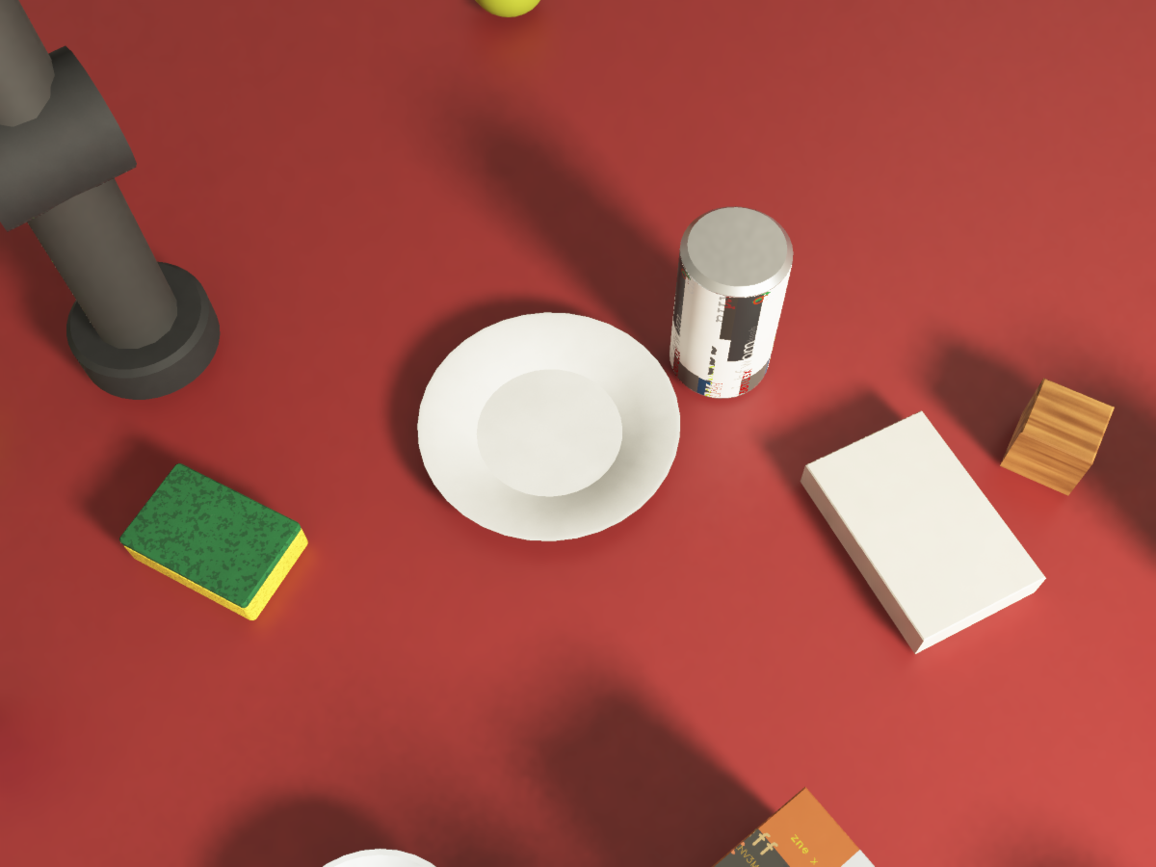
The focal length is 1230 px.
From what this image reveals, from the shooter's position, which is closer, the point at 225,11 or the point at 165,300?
the point at 165,300

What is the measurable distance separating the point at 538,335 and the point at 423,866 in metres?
0.346

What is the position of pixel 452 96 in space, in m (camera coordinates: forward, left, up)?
(0.939, 0.096, 0.258)

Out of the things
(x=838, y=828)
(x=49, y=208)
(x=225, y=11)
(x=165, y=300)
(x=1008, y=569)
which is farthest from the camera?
(x=225, y=11)

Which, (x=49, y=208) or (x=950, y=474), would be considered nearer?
(x=49, y=208)

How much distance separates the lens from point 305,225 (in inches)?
34.63

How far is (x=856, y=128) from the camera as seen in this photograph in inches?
36.17

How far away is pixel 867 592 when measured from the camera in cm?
73.8

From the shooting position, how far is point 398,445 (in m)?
0.791

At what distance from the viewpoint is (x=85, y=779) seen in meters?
0.689

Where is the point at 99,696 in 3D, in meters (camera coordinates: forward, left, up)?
(0.712, 0.278, -0.153)

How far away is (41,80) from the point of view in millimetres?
623

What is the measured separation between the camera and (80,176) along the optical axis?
649 mm

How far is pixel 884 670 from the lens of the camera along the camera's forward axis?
715 millimetres

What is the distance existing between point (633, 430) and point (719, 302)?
0.379ft

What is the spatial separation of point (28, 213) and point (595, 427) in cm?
35.3

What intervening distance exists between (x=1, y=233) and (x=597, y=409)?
0.452 m
